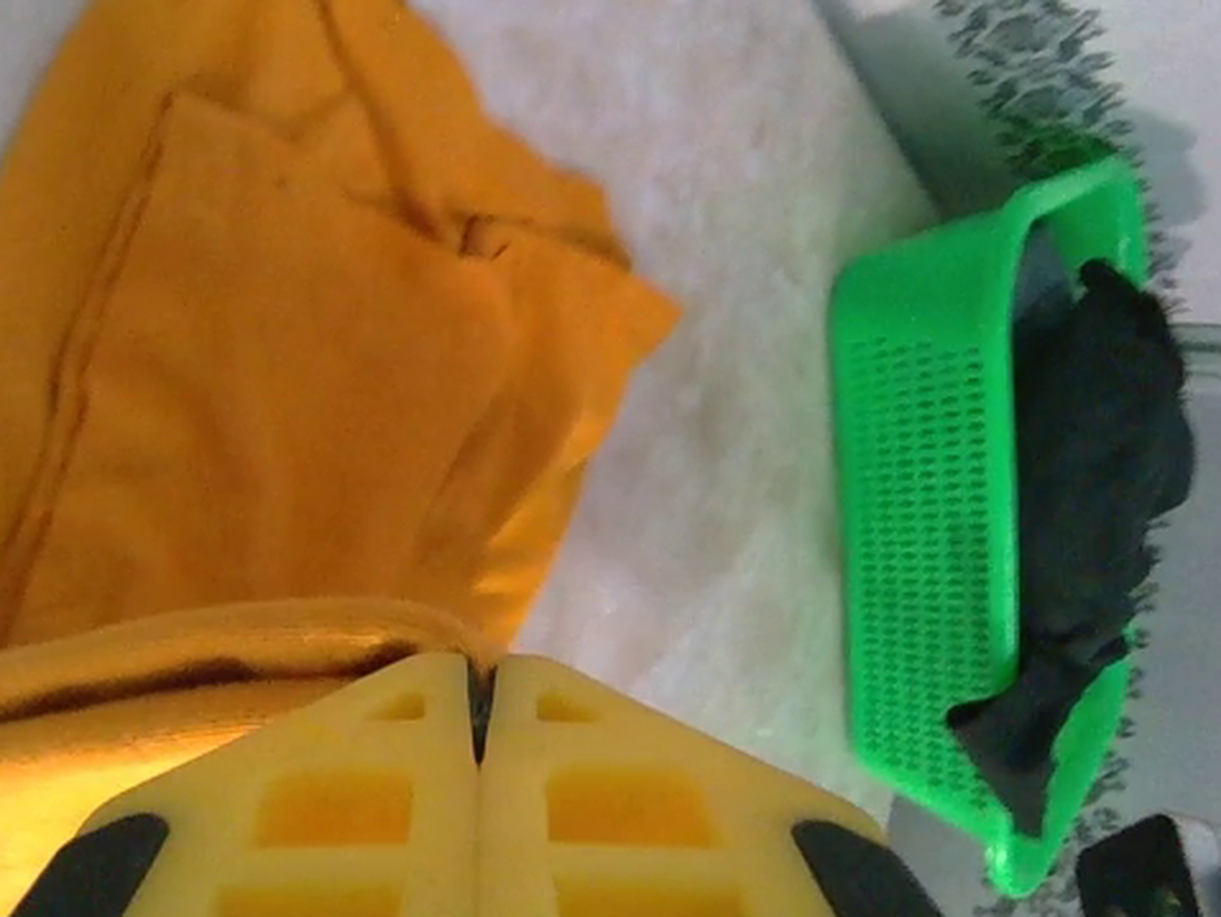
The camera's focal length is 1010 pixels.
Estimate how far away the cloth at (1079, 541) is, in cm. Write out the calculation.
Actual size ≈ 28.9 cm
Opposite edges: (1031, 833), (1123, 276)
Size in the image = √((1123 − 1031)² + (833 − 276)²) = 565 px
Distance = focal length × actual size ÷ size in the image = 1010 × 28.9 ÷ 565 = 51.7 cm
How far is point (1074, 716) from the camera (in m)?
0.629
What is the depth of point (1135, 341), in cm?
51.5
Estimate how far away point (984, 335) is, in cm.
44.7
